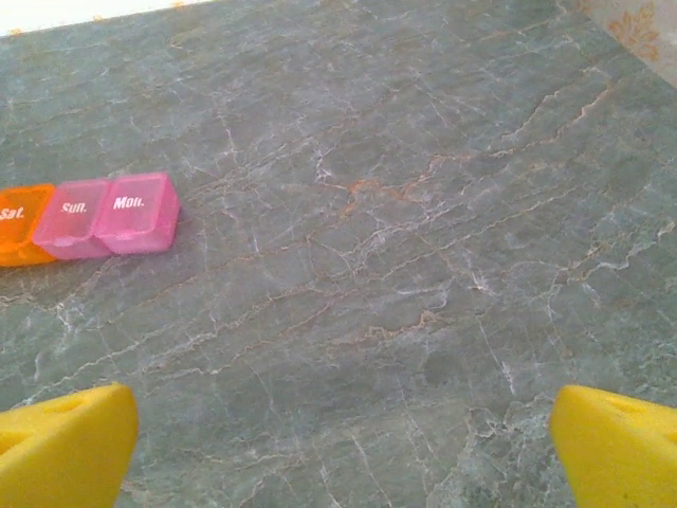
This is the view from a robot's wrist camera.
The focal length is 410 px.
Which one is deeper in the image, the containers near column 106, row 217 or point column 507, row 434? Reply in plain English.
The containers near column 106, row 217 is further away.
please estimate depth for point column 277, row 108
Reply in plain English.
About 26.8cm from the camera.
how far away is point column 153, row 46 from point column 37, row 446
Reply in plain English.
Roughly 34.5cm.
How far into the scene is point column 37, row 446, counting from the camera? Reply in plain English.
6.5cm from the camera.
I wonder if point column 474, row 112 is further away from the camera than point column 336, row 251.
yes
